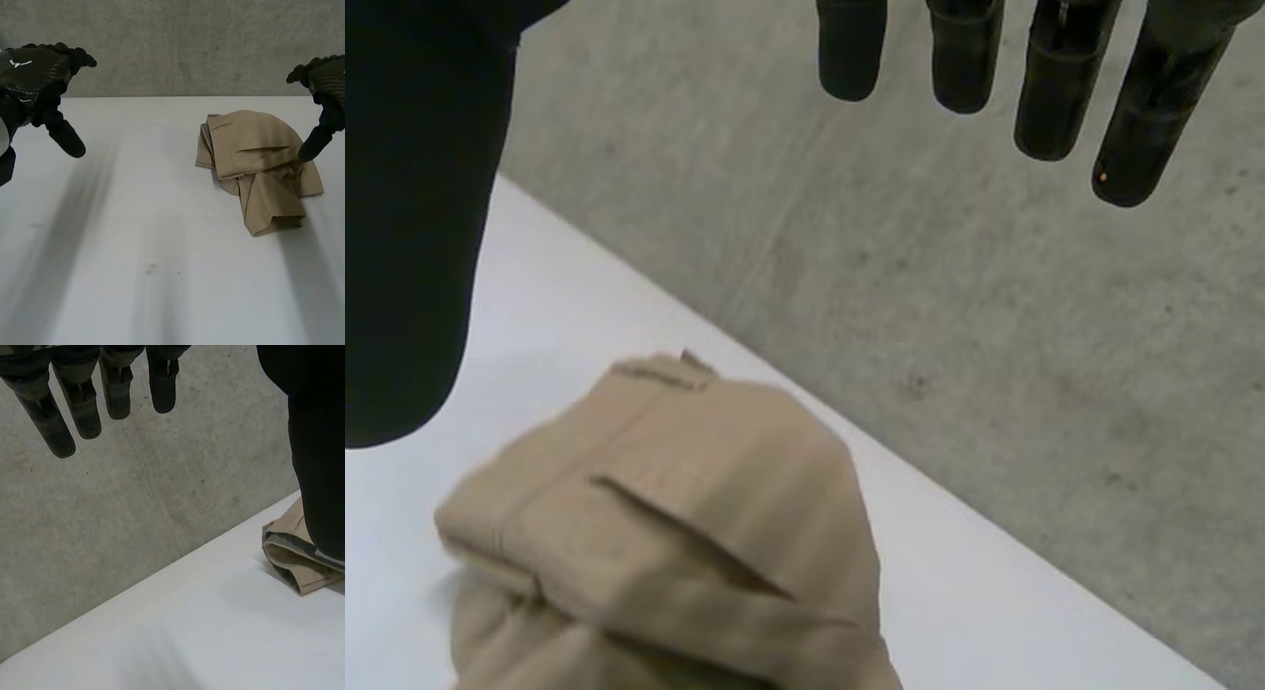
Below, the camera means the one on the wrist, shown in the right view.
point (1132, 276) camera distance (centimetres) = 62.9
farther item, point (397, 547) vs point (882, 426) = point (882, 426)
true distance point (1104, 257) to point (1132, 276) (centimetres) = 2.8
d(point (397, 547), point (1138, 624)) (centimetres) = 63.5
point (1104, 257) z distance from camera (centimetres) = 63.5
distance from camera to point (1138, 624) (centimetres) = 68.2
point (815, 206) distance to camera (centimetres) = 73.0
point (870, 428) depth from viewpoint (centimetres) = 75.0
